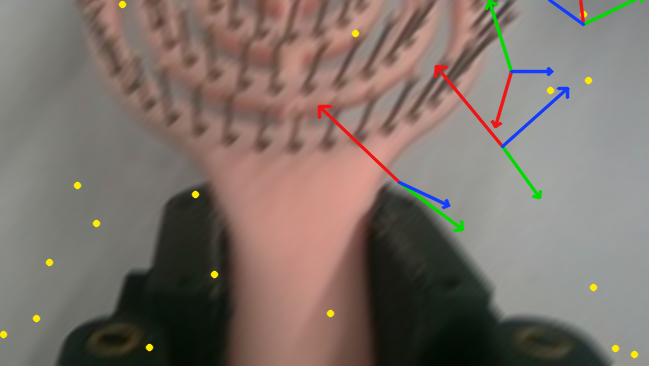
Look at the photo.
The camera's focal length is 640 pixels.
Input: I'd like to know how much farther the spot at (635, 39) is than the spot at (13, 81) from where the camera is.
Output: approximately 3.7 centimetres
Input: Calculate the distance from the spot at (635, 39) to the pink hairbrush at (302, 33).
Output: approximately 13.6 centimetres
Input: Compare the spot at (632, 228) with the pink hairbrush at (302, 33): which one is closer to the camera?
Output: the pink hairbrush at (302, 33)
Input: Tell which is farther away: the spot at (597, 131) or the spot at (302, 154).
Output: the spot at (597, 131)
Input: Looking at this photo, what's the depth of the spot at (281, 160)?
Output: approximately 9.3 centimetres
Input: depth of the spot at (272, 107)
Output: approximately 8.9 centimetres
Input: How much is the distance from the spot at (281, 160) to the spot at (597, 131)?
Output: approximately 11.4 centimetres
